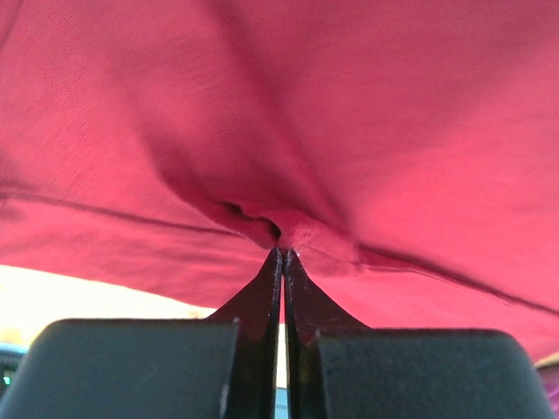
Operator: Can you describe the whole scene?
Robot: Red fabric with a stitched seam along its lower part fills most of the view. A dark gripper reaches in from the bottom, with its tips meeting at a gathered fold in the material. A pale surface shows below the fabric, with small bits of other colours near the bottom corners.
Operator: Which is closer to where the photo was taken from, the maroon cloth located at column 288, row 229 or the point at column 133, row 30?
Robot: The point at column 133, row 30
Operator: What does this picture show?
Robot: A dark two-fingered gripper is pinching a fold of red fabric near its hem, seen from close up.
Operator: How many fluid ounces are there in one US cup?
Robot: One US cup is 8 US fluid ounces.
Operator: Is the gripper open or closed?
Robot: Closed, or very nearly so
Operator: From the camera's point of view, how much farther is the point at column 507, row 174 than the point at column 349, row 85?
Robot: 4.8 centimetres
